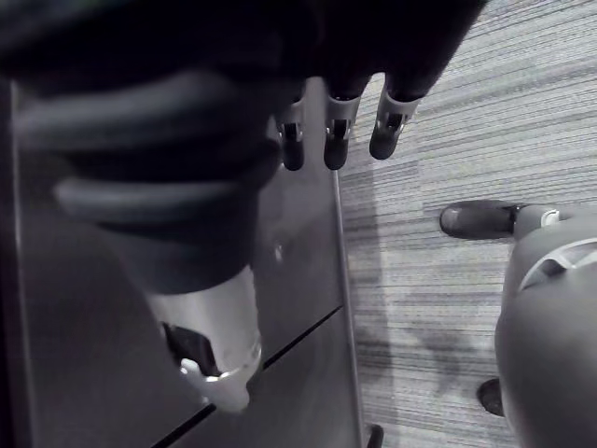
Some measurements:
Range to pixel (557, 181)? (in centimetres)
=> 48.1cm.
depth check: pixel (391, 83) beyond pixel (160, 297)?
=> Yes.
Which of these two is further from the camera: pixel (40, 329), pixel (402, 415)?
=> Pixel (402, 415).
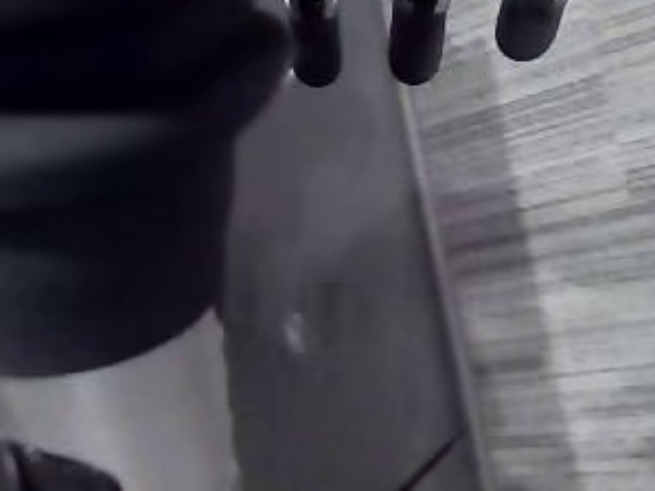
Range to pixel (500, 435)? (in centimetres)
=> 63.5cm.
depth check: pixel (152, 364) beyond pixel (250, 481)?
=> No.
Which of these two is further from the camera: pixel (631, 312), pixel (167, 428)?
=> Pixel (631, 312).
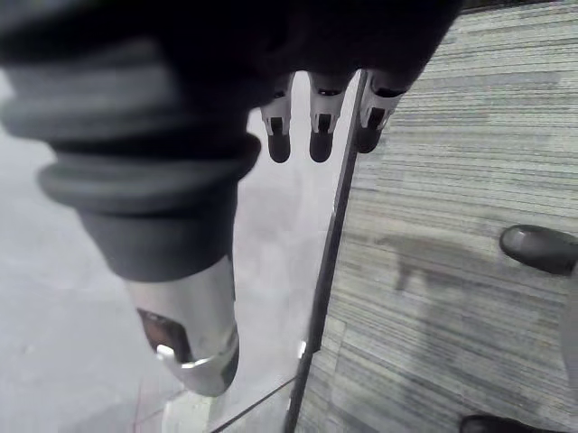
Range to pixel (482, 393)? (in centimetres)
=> 50.2cm.
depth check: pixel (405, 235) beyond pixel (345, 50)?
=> Yes.
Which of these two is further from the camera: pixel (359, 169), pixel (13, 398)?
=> Pixel (359, 169).
